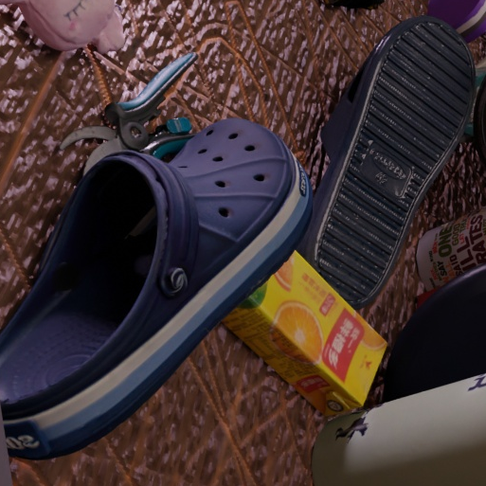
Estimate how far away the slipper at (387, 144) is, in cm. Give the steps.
Opposite edges: (447, 23), (318, 272)
Real span across the line of sight ~ 22.2 cm
Span in pixels = sqrt((447 - 318)**2 + (272 - 23)**2) = 280 px
Focal length ~ 870 px
Depth = focal length * real span / span in pixels = 870 * 22.2 / 280 = 69.0 cm
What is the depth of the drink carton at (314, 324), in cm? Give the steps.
Opposite edges: (257, 288), (366, 399)
Real span across the line of sight ~ 10.3 cm
Span in pixels = sqrt((366 - 257)**2 + (399 - 288)**2) = 156 px
Depth = focal length * real span / span in pixels = 870 * 10.3 / 156 = 57.4 cm
